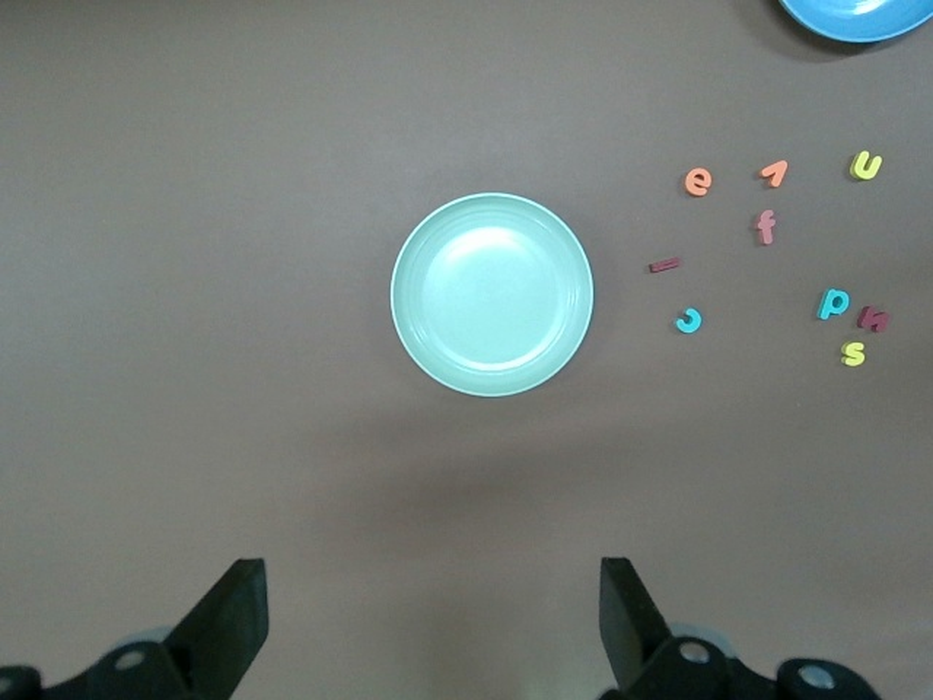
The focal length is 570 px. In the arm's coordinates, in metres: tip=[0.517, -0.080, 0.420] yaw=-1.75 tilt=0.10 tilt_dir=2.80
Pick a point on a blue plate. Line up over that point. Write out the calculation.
Blue plate: at (490, 277)
Spot straight below the gripper: (467, 341)
Offset right in the picture ≈ 0.024 m
Offset up in the picture ≈ 0.063 m
Picture right, in the arm's axes = (cos(yaw), sin(yaw)) = (cos(-1.75), sin(-1.75)) = (-0.178, -0.984)
Picture up, in the arm's axes = (-sin(yaw), cos(yaw)) = (0.984, -0.178)
Move = offset right · picture right + offset up · picture up = 0.024 · (-0.178, -0.984) + 0.063 · (0.984, -0.178) = (0.058, -0.035) m
Goal = tip + move = (0.517, -0.080) + (0.058, -0.035) = (0.575, -0.115) m
Distance to move = √(0.058² + (-0.035)²) = 0.068 m
Already lined up (within 0.02 m)? 0.068 ≥ 0.02, so no
